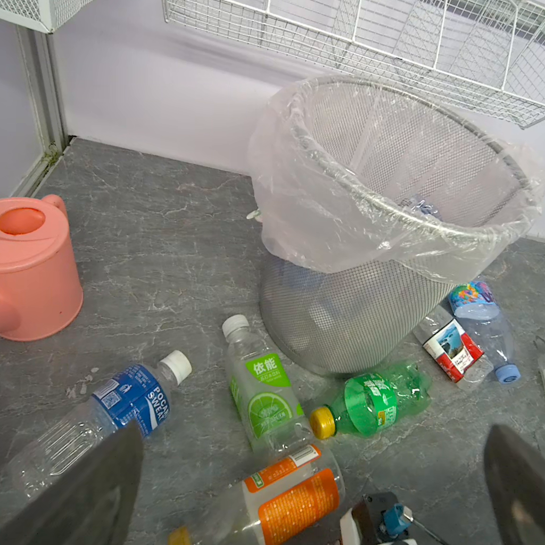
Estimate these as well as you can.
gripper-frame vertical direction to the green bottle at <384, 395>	down
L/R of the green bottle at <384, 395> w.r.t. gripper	right
